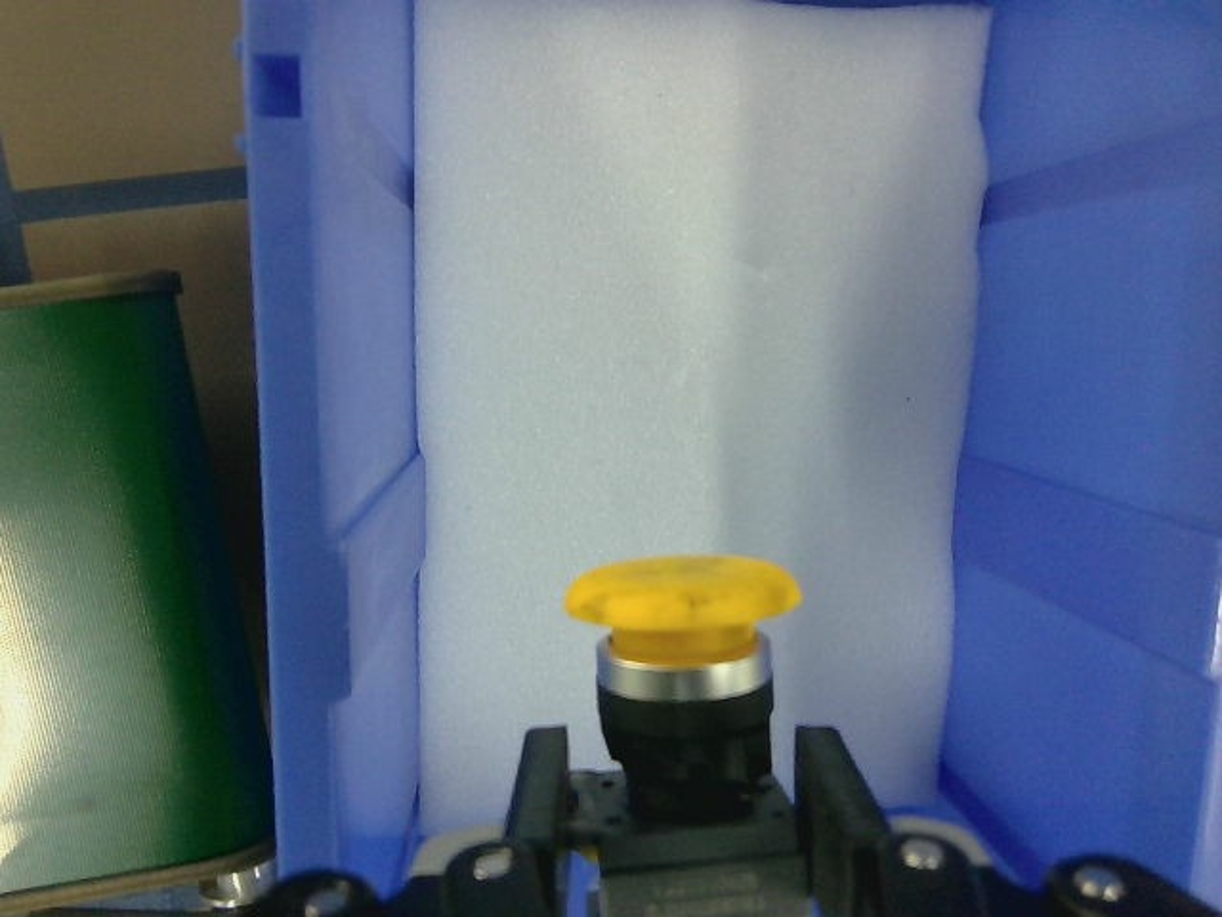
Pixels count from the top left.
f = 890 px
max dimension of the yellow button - 4 cm
